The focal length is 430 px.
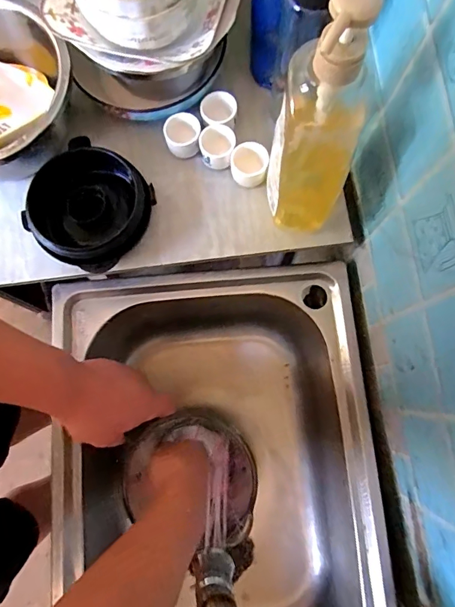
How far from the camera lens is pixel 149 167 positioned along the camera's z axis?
54.6 cm

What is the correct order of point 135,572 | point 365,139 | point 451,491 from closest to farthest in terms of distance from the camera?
point 135,572 → point 451,491 → point 365,139

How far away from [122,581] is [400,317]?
34.8cm

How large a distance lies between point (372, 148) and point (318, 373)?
0.292 meters

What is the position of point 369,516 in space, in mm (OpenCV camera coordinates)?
(167, 250, 507)

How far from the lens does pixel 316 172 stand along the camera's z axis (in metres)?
0.441

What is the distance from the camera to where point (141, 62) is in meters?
0.444

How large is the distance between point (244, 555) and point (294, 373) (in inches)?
10.79

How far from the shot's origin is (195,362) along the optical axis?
0.694 m

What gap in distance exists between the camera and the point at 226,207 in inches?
20.61

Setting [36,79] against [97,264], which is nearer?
[97,264]

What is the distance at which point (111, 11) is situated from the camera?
0.392 metres

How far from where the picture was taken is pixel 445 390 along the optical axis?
37.0 centimetres

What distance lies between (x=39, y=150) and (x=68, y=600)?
46.2 cm

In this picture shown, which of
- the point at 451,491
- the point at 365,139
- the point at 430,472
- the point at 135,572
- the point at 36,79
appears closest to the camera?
the point at 135,572

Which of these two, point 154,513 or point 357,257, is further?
point 357,257

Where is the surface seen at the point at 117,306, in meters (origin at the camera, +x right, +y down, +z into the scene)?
(-0.142, 0.003, 0.557)

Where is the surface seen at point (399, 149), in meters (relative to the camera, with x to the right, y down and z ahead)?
(0.164, -0.147, 0.412)

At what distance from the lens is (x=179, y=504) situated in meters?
0.400

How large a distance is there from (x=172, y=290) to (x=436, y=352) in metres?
0.318

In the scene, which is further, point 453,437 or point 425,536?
point 425,536

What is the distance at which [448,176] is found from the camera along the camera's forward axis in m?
0.335

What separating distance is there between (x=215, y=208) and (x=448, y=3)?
0.293 metres
